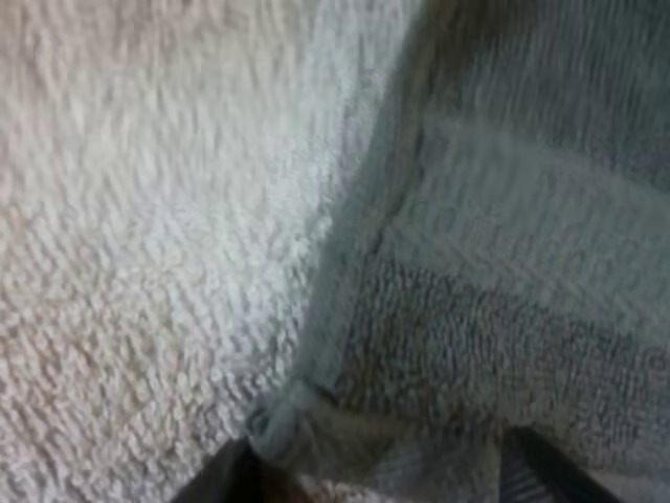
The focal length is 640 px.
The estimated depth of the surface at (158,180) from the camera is 4.2 inches.
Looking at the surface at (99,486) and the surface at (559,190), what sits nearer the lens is the surface at (99,486).
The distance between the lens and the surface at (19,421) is 4.0 inches.
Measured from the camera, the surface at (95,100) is 4.1 inches away.
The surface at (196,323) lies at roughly 4.3 inches from the camera.
